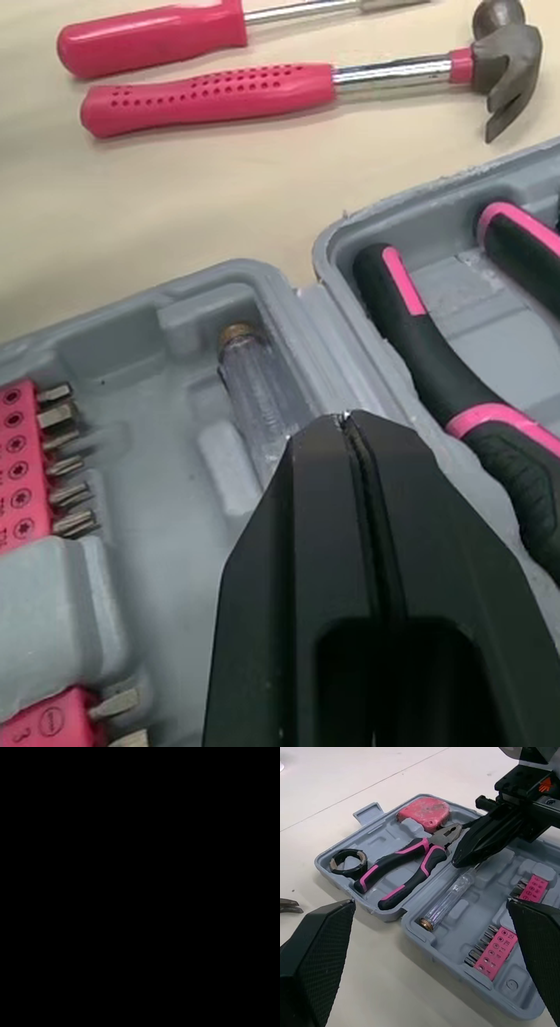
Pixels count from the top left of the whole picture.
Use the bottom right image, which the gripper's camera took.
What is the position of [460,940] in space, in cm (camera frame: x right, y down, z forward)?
(3.3, 4.5, 19.3)

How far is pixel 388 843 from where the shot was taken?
0.282m

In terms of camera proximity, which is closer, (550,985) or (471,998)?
(550,985)

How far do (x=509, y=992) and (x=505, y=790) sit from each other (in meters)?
0.167

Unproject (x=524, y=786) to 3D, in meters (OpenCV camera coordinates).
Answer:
(0.088, -0.085, 0.195)

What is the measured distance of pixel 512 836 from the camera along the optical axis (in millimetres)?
216

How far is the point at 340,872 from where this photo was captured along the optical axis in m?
0.242

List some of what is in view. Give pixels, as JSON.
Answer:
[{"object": "clear-handled screwdriver", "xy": [452, 897]}]

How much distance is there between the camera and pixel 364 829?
287 millimetres

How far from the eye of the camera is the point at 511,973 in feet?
0.569

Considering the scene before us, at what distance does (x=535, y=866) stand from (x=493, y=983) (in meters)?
0.138

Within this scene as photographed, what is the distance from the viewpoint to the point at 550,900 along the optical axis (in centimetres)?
21.5

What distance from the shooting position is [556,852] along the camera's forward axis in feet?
0.859

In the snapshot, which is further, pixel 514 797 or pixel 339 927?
pixel 514 797

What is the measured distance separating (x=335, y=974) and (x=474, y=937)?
0.140 meters

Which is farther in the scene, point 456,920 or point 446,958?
point 456,920

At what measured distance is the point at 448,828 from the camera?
0.952ft

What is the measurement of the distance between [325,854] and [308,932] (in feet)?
0.693
